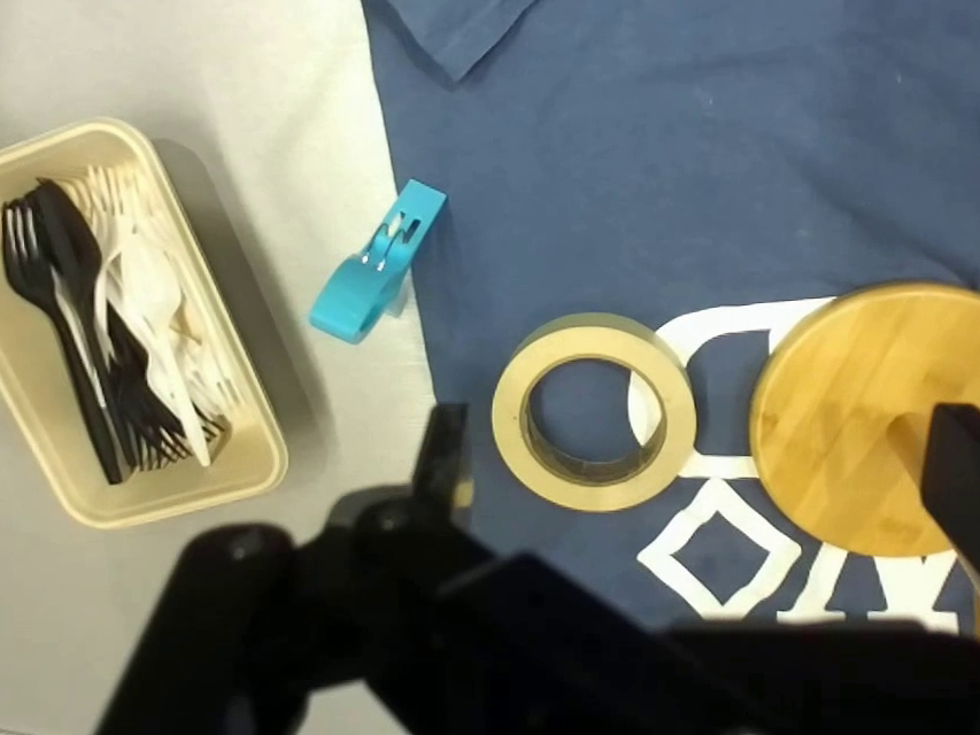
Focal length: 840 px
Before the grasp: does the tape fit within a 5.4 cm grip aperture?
no
